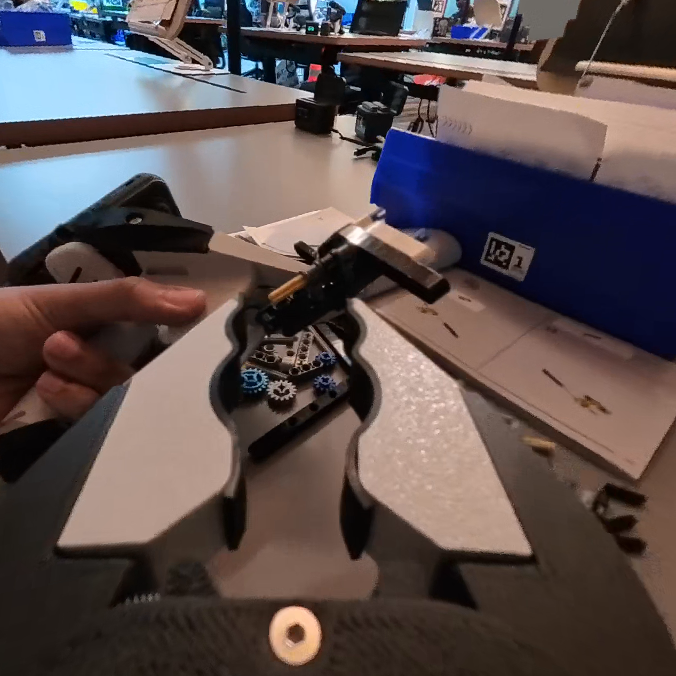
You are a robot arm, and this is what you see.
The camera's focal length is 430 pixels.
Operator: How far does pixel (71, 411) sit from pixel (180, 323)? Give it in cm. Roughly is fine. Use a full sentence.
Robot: Measured point to point, pixel (180, 323) and pixel (71, 411) are 6cm apart.
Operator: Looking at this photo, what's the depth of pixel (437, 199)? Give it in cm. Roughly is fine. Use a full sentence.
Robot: Relative to the camera, pixel (437, 199) sits at a depth of 39cm.
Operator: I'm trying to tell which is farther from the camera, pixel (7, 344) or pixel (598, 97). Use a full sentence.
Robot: Of pixel (7, 344) and pixel (598, 97), the one with the larger depth is pixel (598, 97).
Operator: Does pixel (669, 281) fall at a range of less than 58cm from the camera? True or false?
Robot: true
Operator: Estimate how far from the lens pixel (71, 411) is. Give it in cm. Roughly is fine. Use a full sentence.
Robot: Judging by eye, pixel (71, 411) is 17cm from the camera.
